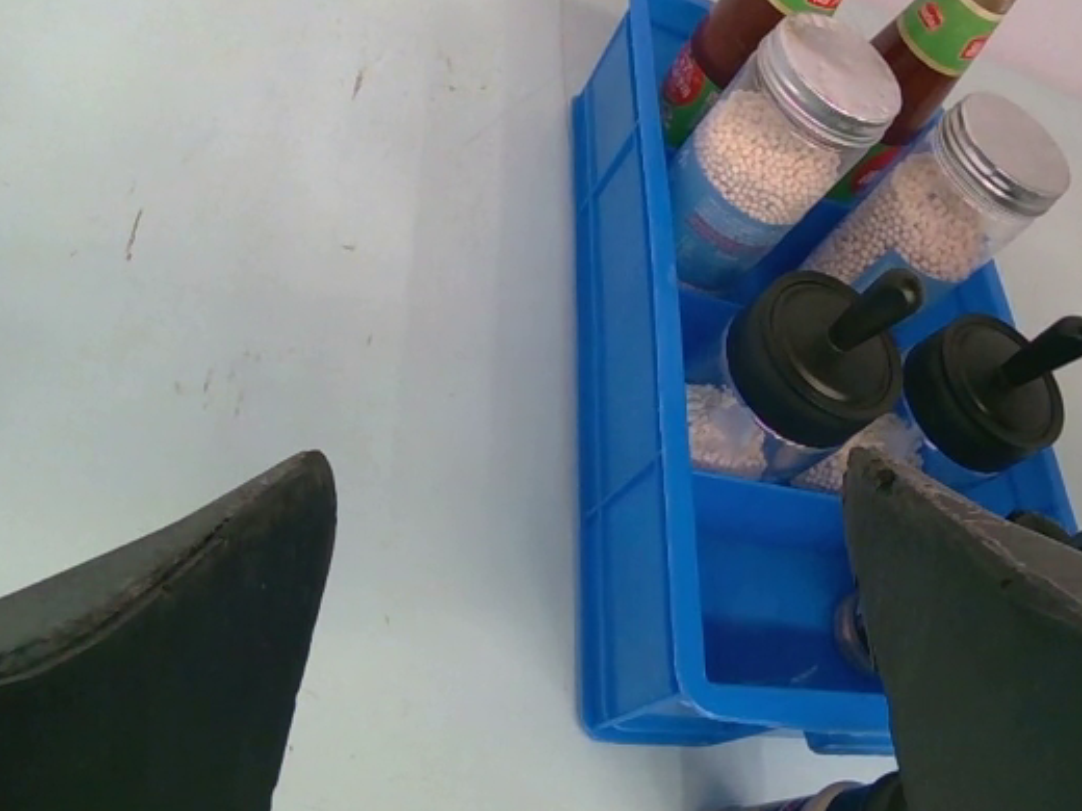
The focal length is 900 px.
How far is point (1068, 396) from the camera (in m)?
0.568
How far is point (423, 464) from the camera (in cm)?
35.5
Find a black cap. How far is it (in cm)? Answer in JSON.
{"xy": [810, 344], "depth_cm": 31.4}
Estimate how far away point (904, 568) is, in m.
0.120
